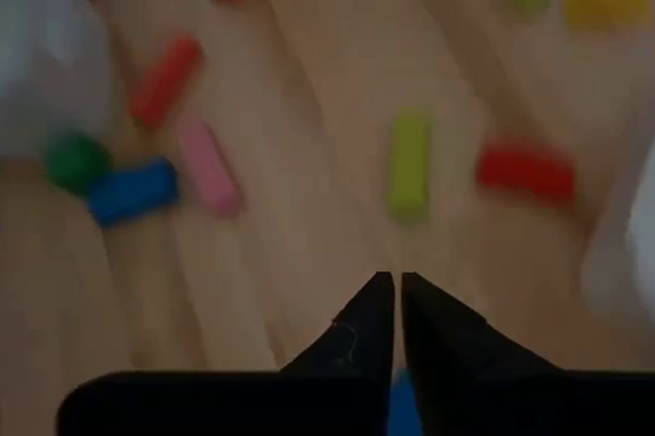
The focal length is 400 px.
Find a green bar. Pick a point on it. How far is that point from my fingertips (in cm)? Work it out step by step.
Where the fingertips would meet: at (399, 287), depth ≈ 10.9 cm
Green bar: at (409, 164), depth ≈ 26.2 cm
Ahead = object depth - fingertip depth = 26.2 - 10.9 = 15.3 cm
Right of the fingertips ≈ 2.1 cm
Down from the fingertips ≈ -5.6 cm
Total distance = √(ahead² + right² + down²) = √(15.3² + 2.1² + (-5.6)²) = 16.4 cm
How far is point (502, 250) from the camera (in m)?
0.252
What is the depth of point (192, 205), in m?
0.280
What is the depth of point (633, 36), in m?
0.282
